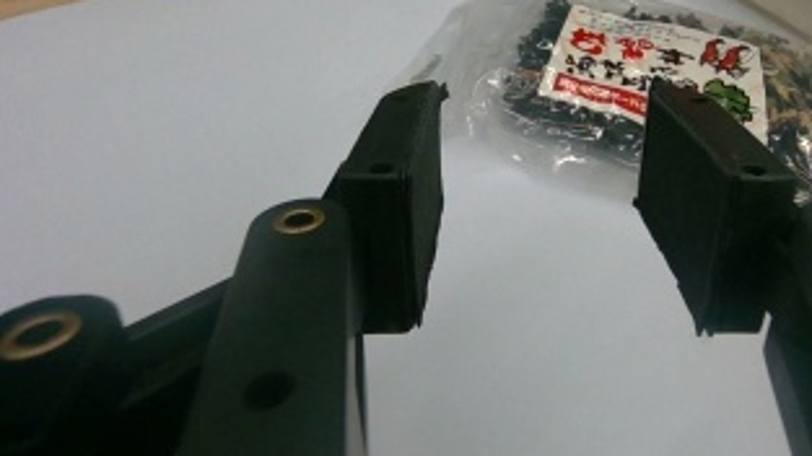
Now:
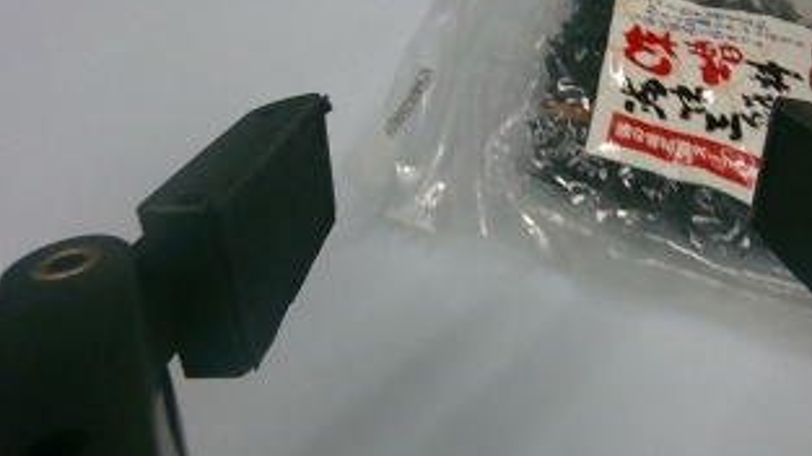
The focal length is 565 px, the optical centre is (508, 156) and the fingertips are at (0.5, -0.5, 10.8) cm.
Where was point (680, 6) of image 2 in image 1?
[615, 19]
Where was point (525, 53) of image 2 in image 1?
[504, 42]
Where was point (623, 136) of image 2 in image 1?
[564, 86]
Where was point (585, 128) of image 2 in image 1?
[538, 81]
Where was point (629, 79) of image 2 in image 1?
[571, 55]
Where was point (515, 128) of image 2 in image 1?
[493, 80]
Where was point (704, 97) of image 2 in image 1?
[622, 67]
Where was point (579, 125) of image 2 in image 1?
[535, 80]
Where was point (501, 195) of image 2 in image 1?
[482, 115]
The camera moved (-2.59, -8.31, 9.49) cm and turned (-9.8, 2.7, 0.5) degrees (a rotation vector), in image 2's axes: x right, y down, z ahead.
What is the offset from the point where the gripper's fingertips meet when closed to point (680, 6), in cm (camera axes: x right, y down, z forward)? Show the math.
Same point in image 1: (615, 19)
Lens distortion: small
Corrected for the turn = (615, 19) rotated by (9.8, -2.7, -0.5) degrees = (591, -88)
Disparity in y = -88 − 6 = -94 px
Pixels from centre = -88 − 156 = -244 px
Depth = (focal length × move down − pixels from centre × move ahead) ÷ disparity = (565 × (-8.31) − (-244) × 9.49) ÷ (-94) = (-4695.15 − (-2315.56)) ÷ (-94) = -2379.59 ÷ (-94) = 25.3 cm
Right of the camera = (x − centre x) × depth ÷ focal length = (680 − 508) × 25.3 ÷ 565 = 7.7 cm
Down from the camera = (y − centre y) × depth ÷ focal length = (6 − 156) × 25.3 ÷ 565 = -6.7 cm
From the fingertips = (right, down, depth) − fingertips = (7.7, -6.7, 25.3) − (0.5, -0.5, 10.8) = (7.2, -6.2, 14.5) cm
Between the fingers? no
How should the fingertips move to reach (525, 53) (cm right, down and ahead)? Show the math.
Same point in image 1: (504, 42)
Lens distortion: small
Corrected for the turn = (504, 42) rotated by (9.8, -2.7, -0.5) degrees = (475, -63)
Disparity in y = -63 − 53 = -116 px
Pixels from centre = -63 − 156 = -219 px
Depth = (focal length × move down − pixels from centre × move ahead) ÷ disparity = (565 × (-8.31) − (-219) × 9.49) ÷ (-116) = (-4695.15 − (-2078.31)) ÷ (-116) = -2616.84 ÷ (-116) = 22.6 cm
Right of the camera = (x − centre x) × depth ÷ focal length = (525 − 508) × 22.6 ÷ 565 = 0.7 cm
Down from the camera = (y − centre y) × depth ÷ focal length = (53 − 156) × 22.6 ÷ 565 = -4.1 cm
From the fingertips = (right, down, depth) − fingertips = (0.7, -4.1, 22.6) − (0.5, -0.5, 10.8) = (0.2, -3.6, 11.8) cm
Between the fingers? no
